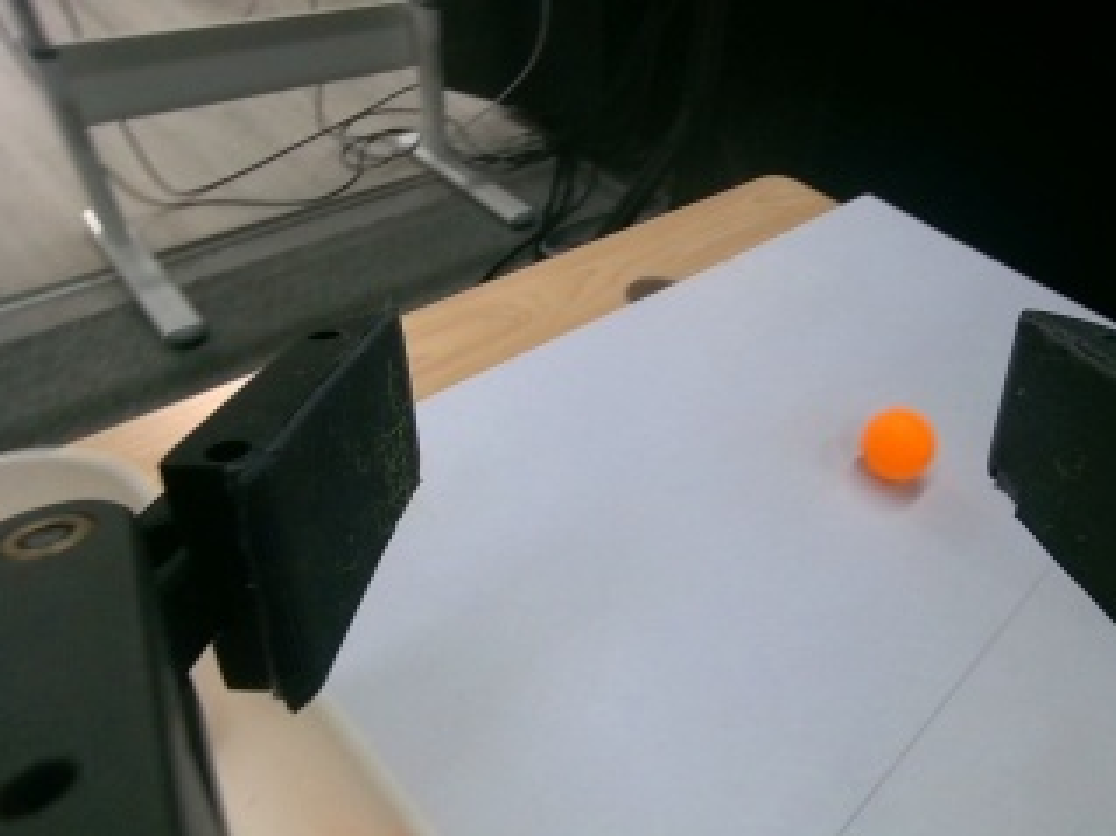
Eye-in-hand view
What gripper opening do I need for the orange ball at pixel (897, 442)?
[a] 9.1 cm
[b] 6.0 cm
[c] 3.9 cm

[c]

